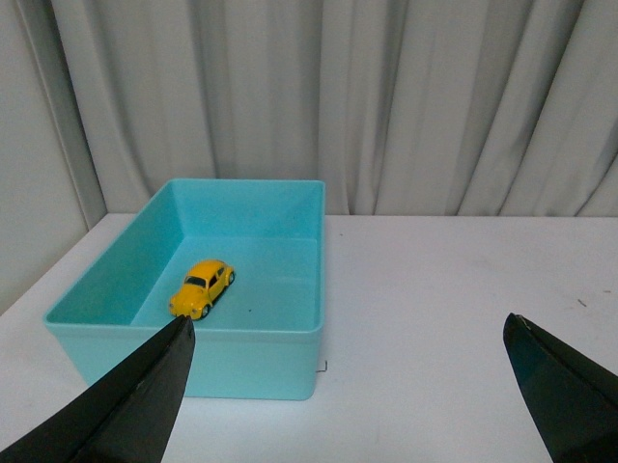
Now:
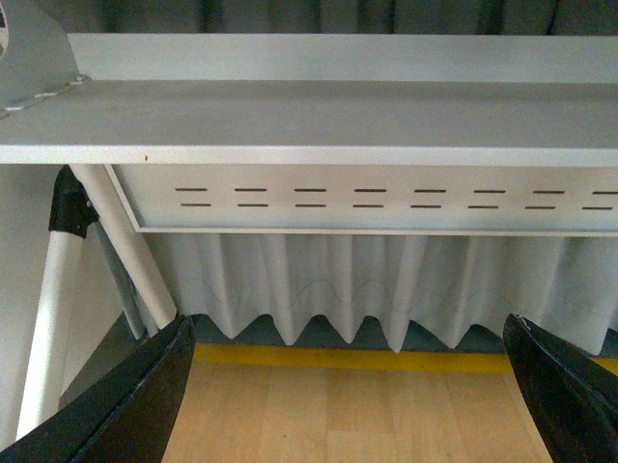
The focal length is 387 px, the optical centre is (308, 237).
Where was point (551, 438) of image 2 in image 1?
on the gripper
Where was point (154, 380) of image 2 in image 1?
on the gripper
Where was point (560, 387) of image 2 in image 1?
on the gripper
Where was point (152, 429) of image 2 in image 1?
on the gripper
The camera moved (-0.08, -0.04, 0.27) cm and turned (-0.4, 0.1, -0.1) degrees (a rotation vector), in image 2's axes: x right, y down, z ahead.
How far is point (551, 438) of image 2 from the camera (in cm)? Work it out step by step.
Same point in image 1: it moves with the camera, so can't triangulate
Depth ≈ 8.2 cm
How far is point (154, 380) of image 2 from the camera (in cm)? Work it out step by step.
Same point in image 1: it moves with the camera, so can't triangulate
Depth ≈ 7.8 cm
